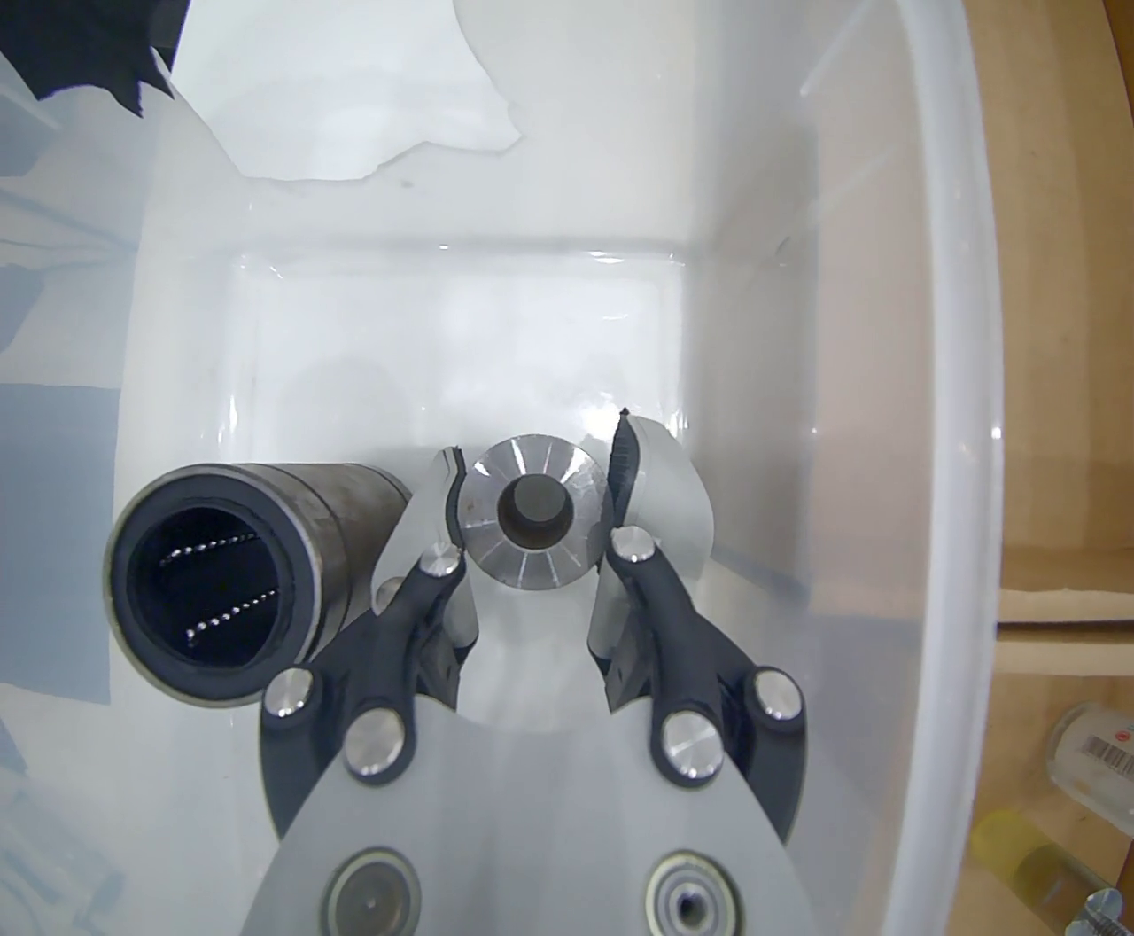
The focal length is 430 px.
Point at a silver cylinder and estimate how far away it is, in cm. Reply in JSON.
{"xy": [533, 513], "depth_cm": 10.7}
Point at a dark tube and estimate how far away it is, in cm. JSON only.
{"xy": [220, 577], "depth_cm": 10.9}
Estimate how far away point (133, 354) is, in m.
0.155
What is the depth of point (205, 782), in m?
0.154
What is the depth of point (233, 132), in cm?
16.0
